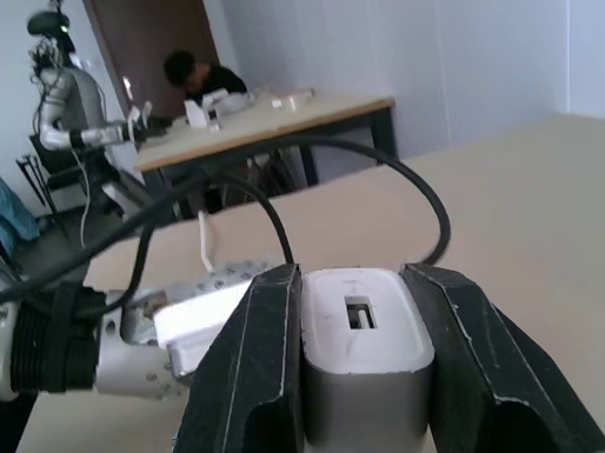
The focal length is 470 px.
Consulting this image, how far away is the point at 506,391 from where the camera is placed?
0.059 m

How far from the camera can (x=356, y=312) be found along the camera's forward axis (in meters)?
0.084

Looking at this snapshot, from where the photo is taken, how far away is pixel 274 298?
76 millimetres

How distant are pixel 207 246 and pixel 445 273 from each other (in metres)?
0.541

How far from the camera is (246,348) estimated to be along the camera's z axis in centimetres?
6.5

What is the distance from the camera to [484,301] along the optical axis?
0.073 metres

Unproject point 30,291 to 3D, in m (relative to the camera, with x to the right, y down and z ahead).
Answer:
(-0.130, 0.031, 0.224)

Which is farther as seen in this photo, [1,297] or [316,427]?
[1,297]

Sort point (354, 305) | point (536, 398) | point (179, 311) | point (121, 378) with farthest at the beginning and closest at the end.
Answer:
point (121, 378), point (179, 311), point (354, 305), point (536, 398)

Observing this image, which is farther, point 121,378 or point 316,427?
point 121,378

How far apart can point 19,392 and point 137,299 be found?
0.076m

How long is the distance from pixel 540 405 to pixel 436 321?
0.068 ft

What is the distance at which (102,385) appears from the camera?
25.8 centimetres

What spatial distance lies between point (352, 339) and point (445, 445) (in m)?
0.021

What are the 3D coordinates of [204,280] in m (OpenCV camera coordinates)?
(-0.059, 0.033, 0.284)

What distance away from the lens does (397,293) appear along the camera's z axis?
8.8cm

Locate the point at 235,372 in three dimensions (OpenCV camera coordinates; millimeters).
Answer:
(-9, 19, 62)

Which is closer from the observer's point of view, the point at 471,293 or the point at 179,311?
the point at 471,293

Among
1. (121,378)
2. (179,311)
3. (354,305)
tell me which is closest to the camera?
(354,305)

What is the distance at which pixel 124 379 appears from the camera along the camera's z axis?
0.260 meters

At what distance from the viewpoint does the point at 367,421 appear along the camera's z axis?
74 millimetres
